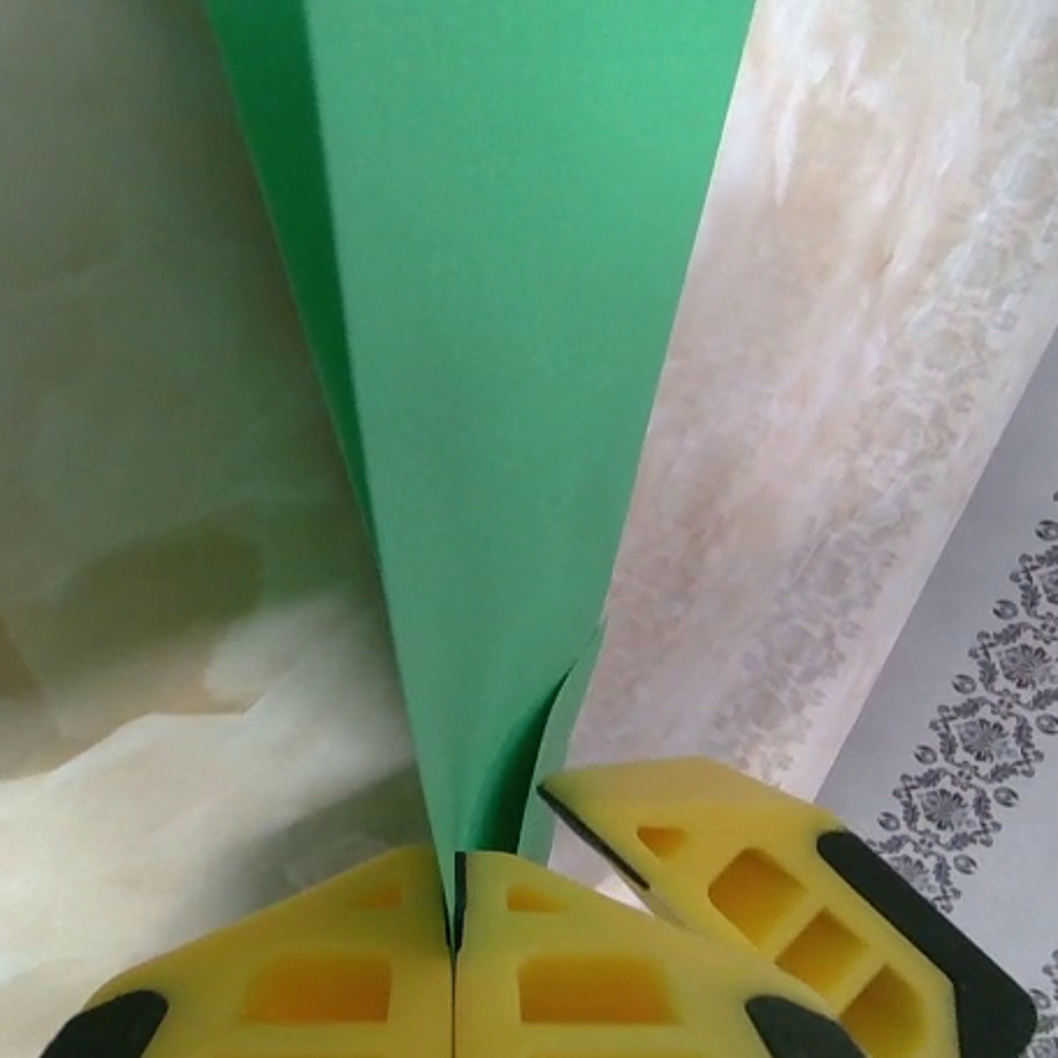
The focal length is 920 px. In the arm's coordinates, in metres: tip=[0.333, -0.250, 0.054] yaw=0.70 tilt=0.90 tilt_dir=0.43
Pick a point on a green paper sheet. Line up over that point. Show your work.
Green paper sheet: pixel (488, 168)
Spot straight below the gripper: (214, 713)
Gap right in the picture ≈ 0.035 m
Gap up in the picture ≈ 0.060 m
Picture right, in the arm's axes = (cos(yaw), sin(yaw)) = (cos(0.70), sin(0.70)) = (0.765, 0.644)
Picture up, in the arm's axes = (-sin(yaw), cos(yaw)) = (-0.644, 0.765)
Move = gap right × picture right + gap up × picture up = 0.035 × (0.765, 0.644) + 0.060 × (-0.644, 0.765) = (-0.012, 0.068) m
New position = tip + move = (0.333, -0.250) + (-0.012, 0.068) = (0.321, -0.182) m
Length of the move = √((-0.012)² + 0.068²) = 0.069 m
Lined up to begin with (within 0.02 m)? 0.069 ≥ 0.02, so no
